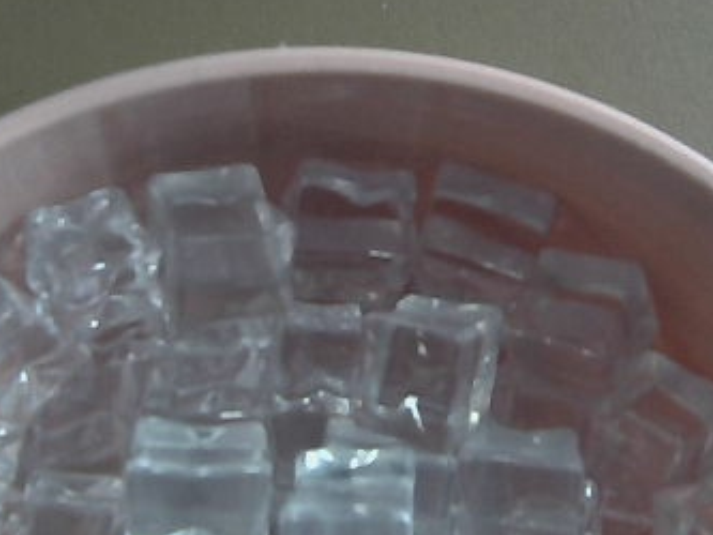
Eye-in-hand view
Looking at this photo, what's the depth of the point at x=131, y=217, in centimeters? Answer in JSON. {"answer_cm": 18.0}
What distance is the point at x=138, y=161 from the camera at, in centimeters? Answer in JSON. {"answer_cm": 17.3}
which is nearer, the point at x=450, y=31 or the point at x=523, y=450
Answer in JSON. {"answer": "point at x=523, y=450"}
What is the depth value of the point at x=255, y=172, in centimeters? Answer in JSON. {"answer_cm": 18.5}
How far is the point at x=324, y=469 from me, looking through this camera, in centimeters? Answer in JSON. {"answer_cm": 18.2}
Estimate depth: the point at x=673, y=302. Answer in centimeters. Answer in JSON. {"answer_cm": 18.6}
